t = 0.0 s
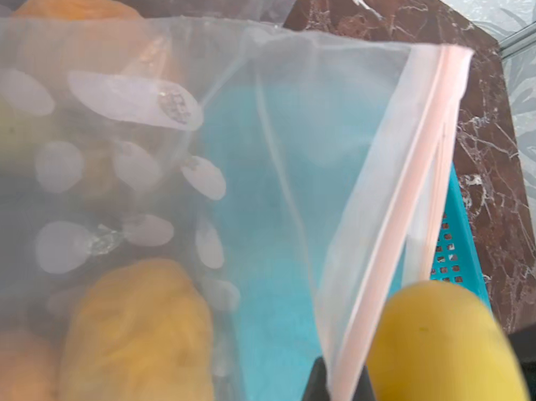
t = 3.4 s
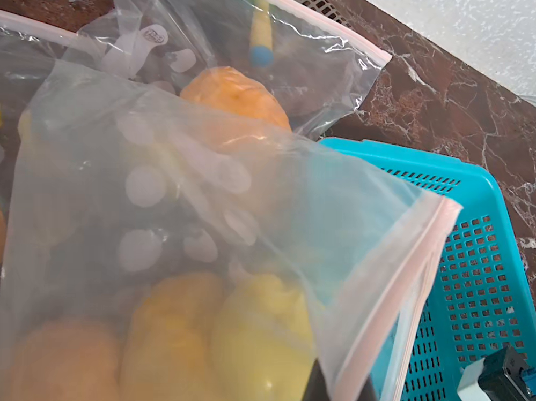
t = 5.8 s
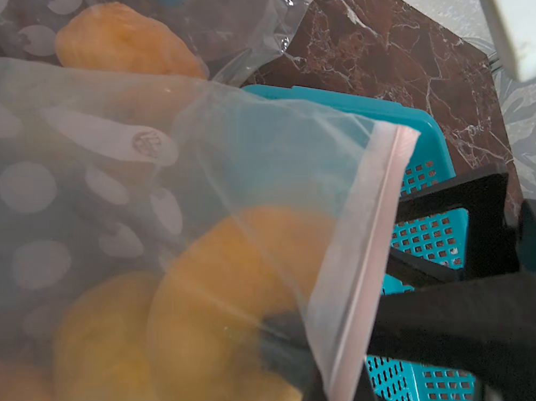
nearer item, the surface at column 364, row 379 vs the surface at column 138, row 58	the surface at column 364, row 379
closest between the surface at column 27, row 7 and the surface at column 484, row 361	the surface at column 484, row 361
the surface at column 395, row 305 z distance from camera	8.7 cm
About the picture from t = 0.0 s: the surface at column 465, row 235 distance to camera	34.3 cm
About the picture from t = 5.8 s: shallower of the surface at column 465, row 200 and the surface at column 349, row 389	the surface at column 349, row 389
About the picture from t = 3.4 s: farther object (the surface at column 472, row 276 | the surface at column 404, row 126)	the surface at column 404, row 126
